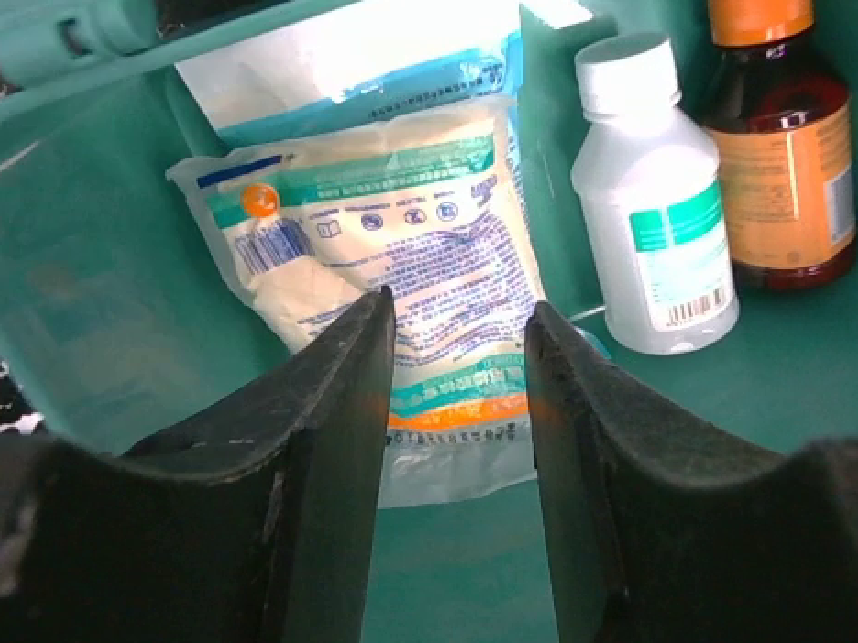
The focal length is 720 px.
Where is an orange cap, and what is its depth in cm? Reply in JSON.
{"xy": [758, 6], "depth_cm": 20.6}
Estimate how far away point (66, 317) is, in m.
0.135
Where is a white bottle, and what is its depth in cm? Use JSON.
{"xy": [648, 162], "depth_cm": 21.1}
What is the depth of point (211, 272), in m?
0.213
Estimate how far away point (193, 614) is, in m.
0.053
